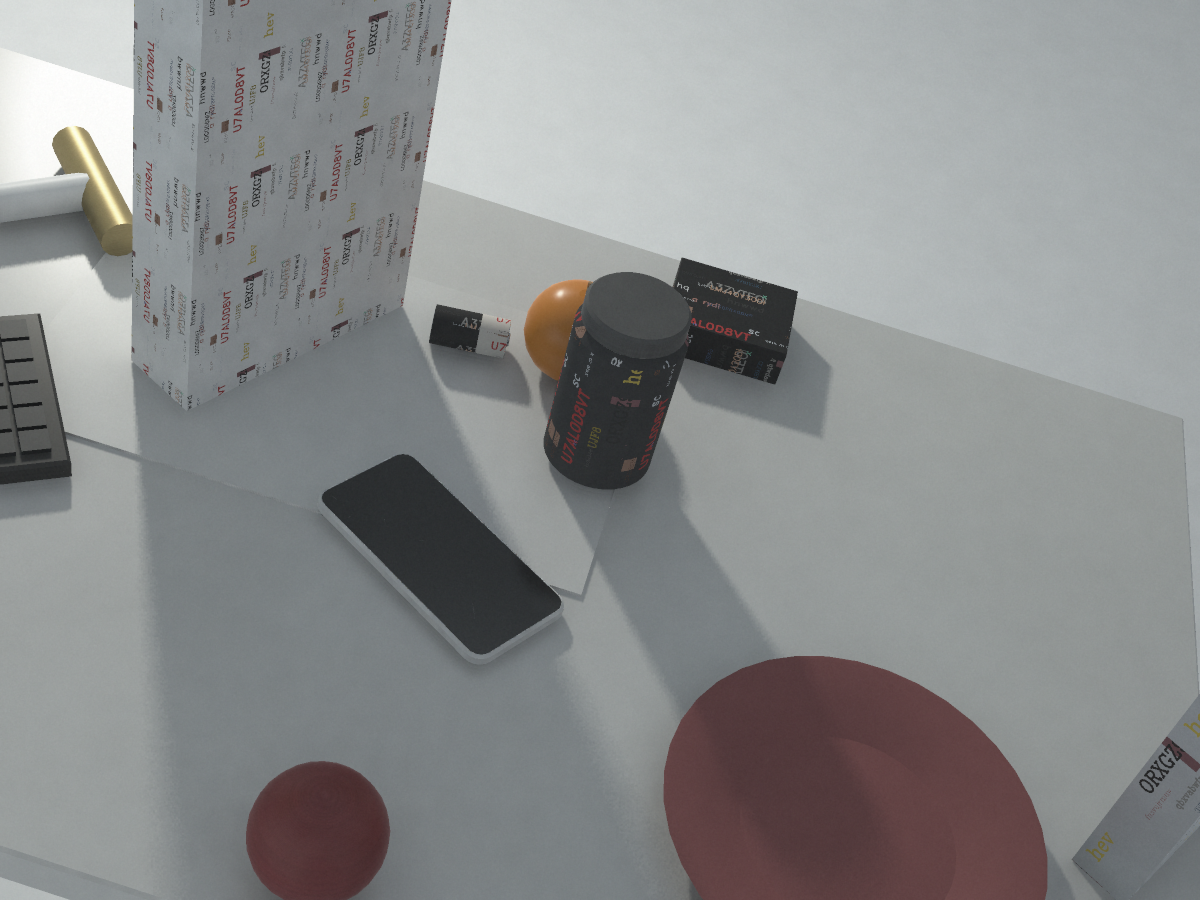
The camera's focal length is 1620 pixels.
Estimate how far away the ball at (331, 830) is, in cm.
73.6
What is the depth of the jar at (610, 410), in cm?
99.6
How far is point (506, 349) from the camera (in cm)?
107.7
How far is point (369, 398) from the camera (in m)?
1.017
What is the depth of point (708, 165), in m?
2.432
